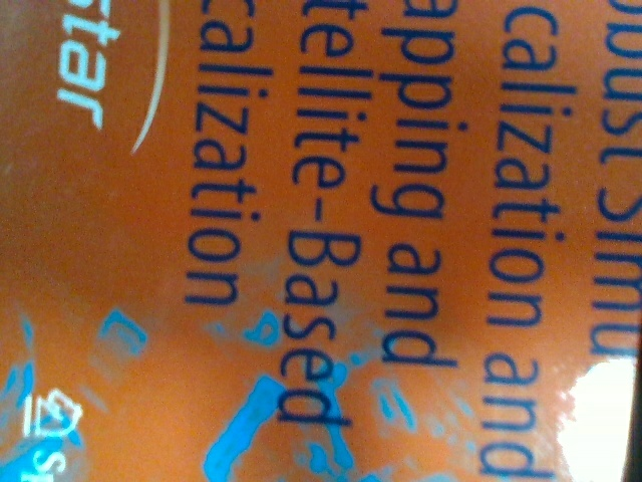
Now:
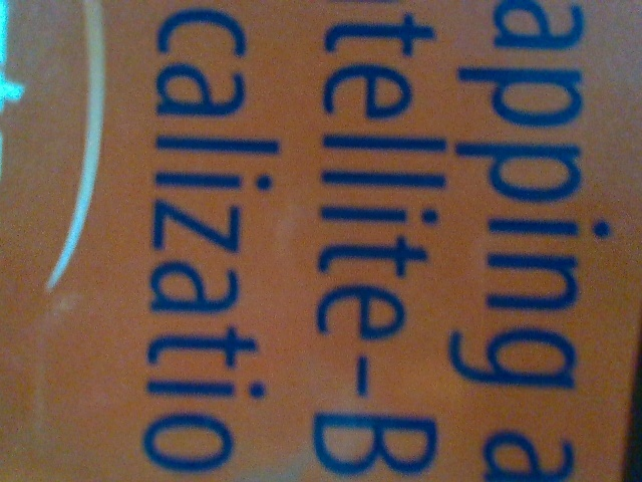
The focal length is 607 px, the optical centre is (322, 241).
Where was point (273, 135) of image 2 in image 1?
[269, 65]
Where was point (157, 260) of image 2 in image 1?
[198, 138]
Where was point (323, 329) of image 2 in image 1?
[296, 182]
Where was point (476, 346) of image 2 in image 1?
[386, 194]
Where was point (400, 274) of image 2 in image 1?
[343, 150]
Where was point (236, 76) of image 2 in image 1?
[248, 29]
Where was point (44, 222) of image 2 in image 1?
[131, 113]
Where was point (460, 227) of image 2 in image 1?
[380, 123]
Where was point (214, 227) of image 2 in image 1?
[232, 119]
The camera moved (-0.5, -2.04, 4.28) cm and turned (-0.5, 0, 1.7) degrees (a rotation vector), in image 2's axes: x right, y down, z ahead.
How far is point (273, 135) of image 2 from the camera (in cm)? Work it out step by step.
Match in image 1: (269, 65)
Lens distortion: small
Corrected for the turn = (269, 65) rotated by (0.5, 0, -1.7) degrees = (264, 61)
Disparity in y = 61 - 135 = -74 px
Pixels from centre = 61 - 241 = -180 px
Depth = (focal length * move down - pixels from centre * move ahead) / disparity = (607 * (-2.04) - (-180) * 4.28) / (-74) = (-1238.28 - (-770.4)) / (-74) = -467.88 / (-74) = 6.3 cm
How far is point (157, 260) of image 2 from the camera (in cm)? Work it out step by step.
Match in image 1: (198, 138)
Lens distortion: small
Corrected for the turn = (198, 138) rotated by (0.5, 0, -1.7) degrees = (195, 136)
Disparity in y = 136 - 260 = -124 px
Pixels from centre = 136 - 241 = -105 px
Depth = (focal length * move down - pixels from centre * move ahead) / disparity = (607 * (-2.04) - (-105) * 4.28) / (-124) = (-1238.28 - (-449.4)) / (-124) = -788.88 / (-124) = 6.4 cm
